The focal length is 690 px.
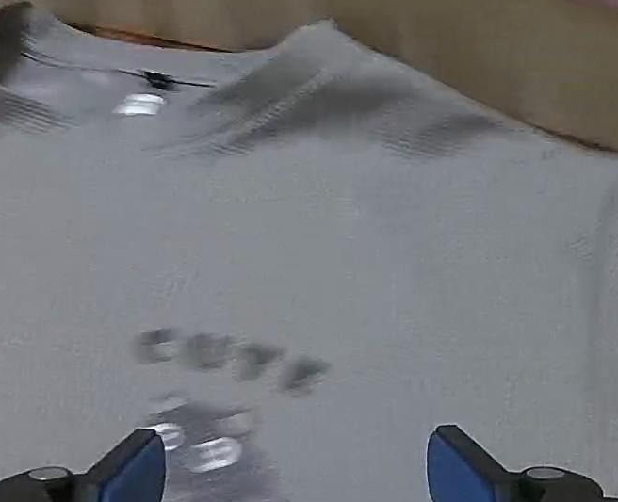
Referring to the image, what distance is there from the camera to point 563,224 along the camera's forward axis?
266 mm

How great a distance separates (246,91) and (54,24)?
0.460 feet

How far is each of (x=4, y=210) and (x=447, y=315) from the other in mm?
178

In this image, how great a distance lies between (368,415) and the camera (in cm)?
20.7

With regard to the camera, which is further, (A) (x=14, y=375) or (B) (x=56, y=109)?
(B) (x=56, y=109)

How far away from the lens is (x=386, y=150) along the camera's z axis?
0.298 m

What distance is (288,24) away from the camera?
328mm

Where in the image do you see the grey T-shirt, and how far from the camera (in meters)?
(214, 216), 0.268 meters

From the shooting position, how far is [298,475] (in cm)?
19.2

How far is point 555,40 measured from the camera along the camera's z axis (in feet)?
0.944

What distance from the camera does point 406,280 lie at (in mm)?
246

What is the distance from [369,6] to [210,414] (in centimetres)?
19.9

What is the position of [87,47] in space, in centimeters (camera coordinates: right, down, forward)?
(-11.8, -11.0, 35.4)

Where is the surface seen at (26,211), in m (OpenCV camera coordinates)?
(-0.114, -0.017, 0.268)

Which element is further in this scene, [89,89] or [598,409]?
[89,89]

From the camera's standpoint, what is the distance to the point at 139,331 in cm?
22.7

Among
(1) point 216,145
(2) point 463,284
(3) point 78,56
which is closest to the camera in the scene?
(2) point 463,284
